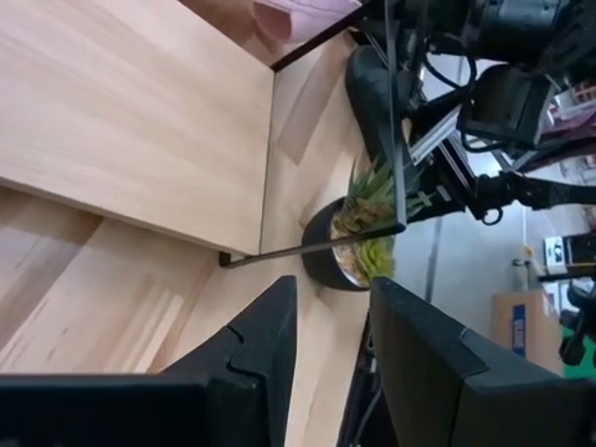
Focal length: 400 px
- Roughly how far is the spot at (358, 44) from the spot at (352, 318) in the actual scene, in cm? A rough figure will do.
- ~45 centimetres
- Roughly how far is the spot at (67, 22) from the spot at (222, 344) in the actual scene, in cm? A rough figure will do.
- ~29 centimetres
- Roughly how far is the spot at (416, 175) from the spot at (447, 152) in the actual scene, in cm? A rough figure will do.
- ~32 centimetres
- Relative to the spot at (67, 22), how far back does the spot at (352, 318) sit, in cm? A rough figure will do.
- ~21 centimetres
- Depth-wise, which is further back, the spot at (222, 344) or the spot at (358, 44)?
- The spot at (358, 44)
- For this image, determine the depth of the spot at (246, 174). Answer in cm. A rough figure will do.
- ~35 centimetres
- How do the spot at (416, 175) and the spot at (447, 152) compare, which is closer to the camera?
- The spot at (416, 175)
